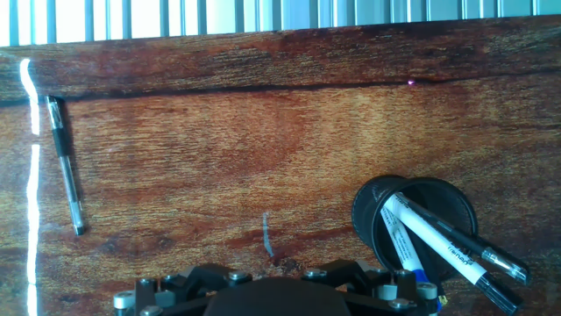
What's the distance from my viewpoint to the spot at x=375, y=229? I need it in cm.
33.0cm

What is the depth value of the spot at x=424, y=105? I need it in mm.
429mm

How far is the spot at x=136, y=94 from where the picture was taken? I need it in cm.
42.2cm

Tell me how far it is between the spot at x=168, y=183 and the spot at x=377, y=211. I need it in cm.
22.1cm

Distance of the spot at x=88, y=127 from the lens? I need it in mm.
421mm

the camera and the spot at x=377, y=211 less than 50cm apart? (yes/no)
Yes

